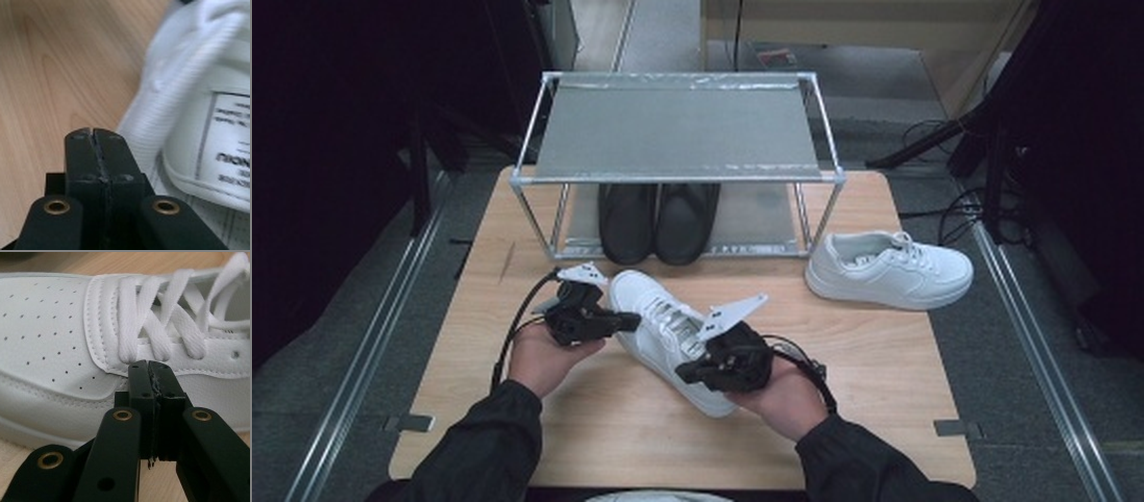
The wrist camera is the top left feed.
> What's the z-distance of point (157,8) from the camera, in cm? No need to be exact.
The distance from the camera to point (157,8) is 25 centimetres.
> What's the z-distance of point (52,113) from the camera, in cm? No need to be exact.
The distance from the camera to point (52,113) is 21 centimetres.
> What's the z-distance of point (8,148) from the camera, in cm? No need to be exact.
The distance from the camera to point (8,148) is 20 centimetres.
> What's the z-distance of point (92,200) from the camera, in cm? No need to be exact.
The distance from the camera to point (92,200) is 8 centimetres.
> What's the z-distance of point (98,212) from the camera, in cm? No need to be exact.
The distance from the camera to point (98,212) is 8 centimetres.
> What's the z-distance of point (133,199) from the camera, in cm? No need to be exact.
The distance from the camera to point (133,199) is 8 centimetres.
